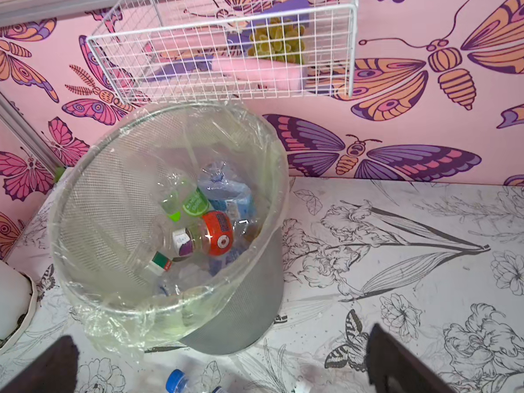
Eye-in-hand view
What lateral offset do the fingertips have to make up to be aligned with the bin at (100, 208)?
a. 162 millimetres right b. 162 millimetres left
b. 162 millimetres left
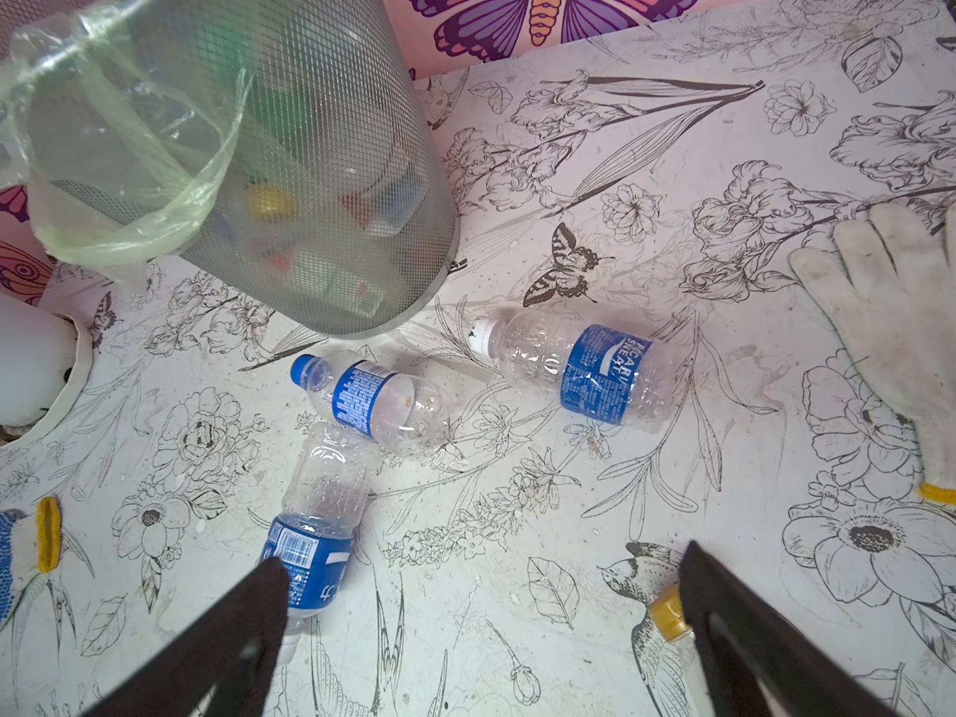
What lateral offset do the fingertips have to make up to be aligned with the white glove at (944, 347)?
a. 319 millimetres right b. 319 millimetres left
a. 319 millimetres right
